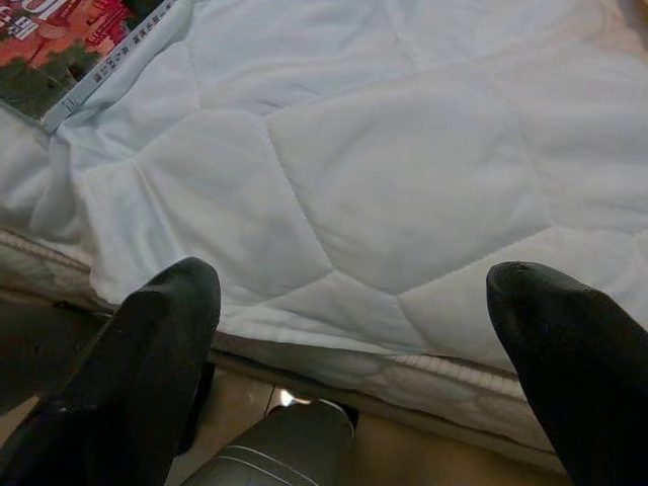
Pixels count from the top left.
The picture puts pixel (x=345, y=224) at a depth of 20 cm.
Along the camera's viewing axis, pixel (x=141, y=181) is 22 cm out.
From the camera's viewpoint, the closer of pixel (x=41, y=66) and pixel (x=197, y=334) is pixel (x=197, y=334).
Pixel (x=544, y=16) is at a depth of 22 cm.
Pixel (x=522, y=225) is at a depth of 19 cm.
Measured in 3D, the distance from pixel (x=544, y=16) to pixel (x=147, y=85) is 22 cm.
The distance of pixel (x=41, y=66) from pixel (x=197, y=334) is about 22 cm.
